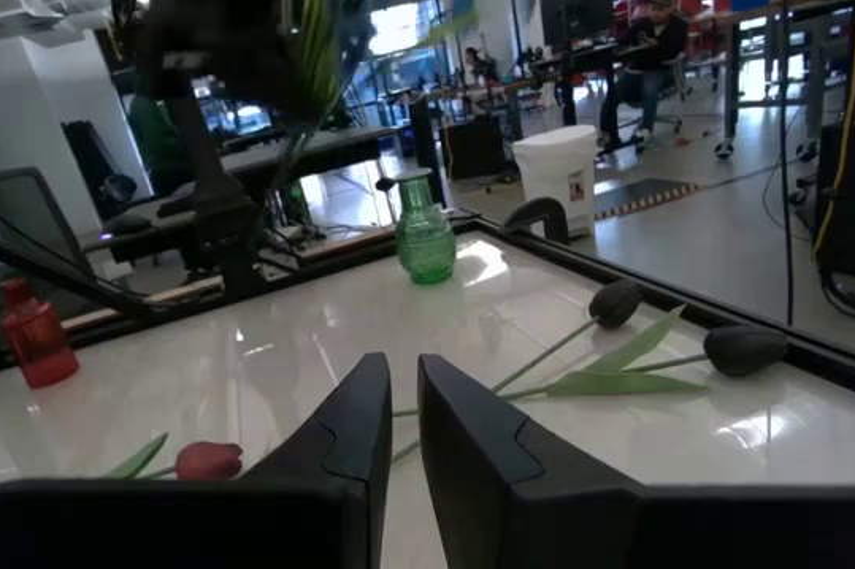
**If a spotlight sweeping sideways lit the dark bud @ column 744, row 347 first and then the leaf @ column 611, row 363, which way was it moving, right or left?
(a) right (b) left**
(b)

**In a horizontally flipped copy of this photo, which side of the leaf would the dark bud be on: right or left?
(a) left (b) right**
(a)

